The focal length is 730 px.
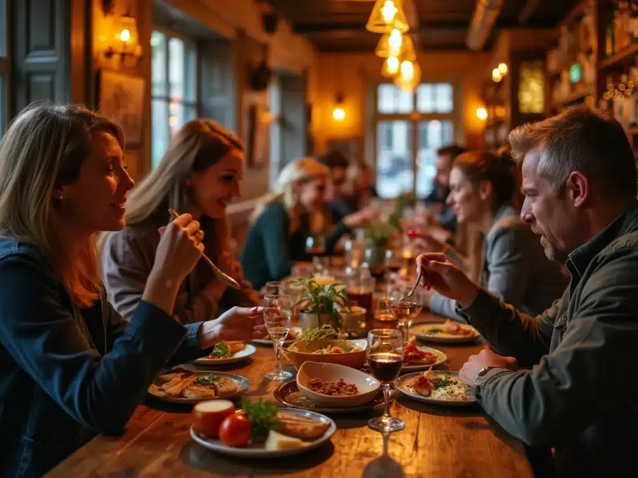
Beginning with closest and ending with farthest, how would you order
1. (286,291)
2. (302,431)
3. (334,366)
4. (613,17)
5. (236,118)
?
(302,431), (334,366), (286,291), (613,17), (236,118)

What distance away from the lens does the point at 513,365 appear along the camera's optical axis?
1.80m

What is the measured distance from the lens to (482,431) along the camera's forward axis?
162cm

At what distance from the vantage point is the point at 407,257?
14.0 feet

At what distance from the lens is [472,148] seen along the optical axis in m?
11.3

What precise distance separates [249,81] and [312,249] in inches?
150

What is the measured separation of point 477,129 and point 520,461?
11345 mm

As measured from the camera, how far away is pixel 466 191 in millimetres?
3489

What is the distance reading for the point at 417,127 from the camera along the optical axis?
12888mm

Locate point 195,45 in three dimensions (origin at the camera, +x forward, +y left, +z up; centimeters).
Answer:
(769, 129, 202)

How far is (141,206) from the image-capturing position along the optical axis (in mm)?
2710

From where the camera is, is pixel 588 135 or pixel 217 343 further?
pixel 217 343

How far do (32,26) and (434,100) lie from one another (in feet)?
30.8

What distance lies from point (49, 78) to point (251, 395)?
121 inches

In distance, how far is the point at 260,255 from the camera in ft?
15.6

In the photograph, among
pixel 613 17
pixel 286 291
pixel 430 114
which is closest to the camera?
pixel 286 291

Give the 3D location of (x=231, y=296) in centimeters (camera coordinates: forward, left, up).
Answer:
(304, 36, -24)

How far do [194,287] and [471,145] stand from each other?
9809mm

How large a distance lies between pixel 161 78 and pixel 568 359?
588 centimetres

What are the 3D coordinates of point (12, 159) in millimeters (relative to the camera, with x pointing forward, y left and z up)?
(1640, 679, 177)

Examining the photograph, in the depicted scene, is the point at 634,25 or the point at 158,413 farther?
the point at 634,25

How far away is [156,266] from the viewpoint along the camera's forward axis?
5.32 feet

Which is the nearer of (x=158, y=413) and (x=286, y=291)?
(x=158, y=413)
